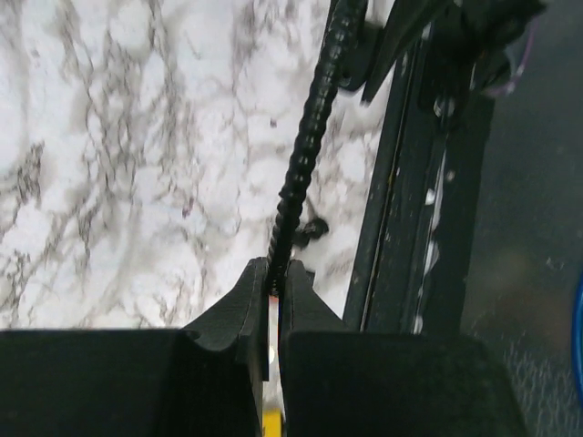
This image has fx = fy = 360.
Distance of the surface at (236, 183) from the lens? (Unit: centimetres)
42.3
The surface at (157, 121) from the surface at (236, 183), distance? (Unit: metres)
0.116
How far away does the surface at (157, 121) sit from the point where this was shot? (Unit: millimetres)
414
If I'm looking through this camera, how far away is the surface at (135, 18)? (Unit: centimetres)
42.4
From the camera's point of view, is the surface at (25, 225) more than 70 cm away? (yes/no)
No.
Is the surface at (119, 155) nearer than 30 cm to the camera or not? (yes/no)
No.
